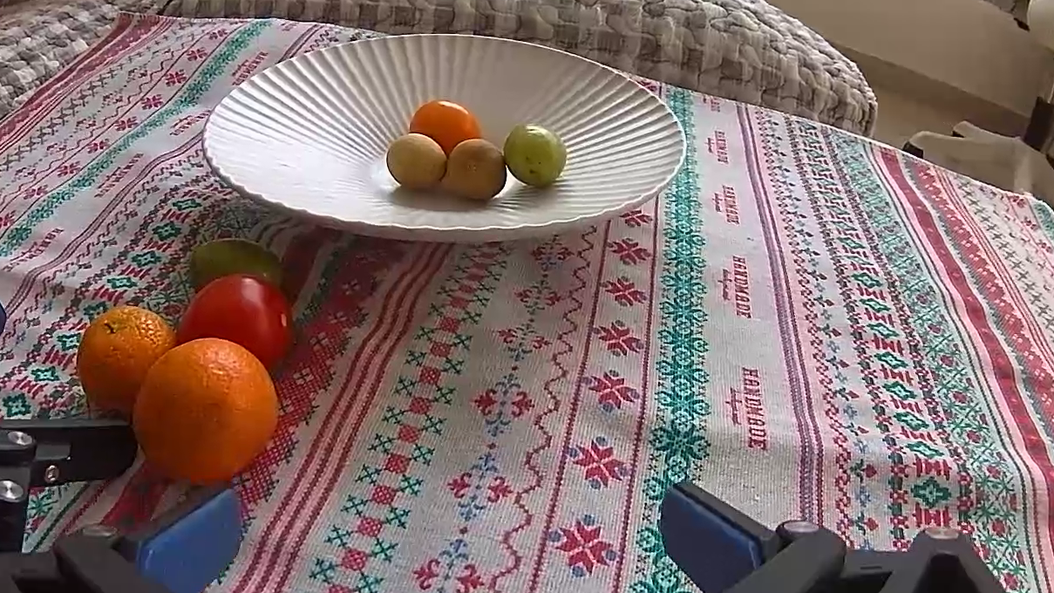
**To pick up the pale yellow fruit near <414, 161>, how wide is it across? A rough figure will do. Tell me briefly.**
The pale yellow fruit near <414, 161>: about 27 mm.

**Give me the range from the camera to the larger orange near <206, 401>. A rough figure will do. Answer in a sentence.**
The depth is 155 mm.

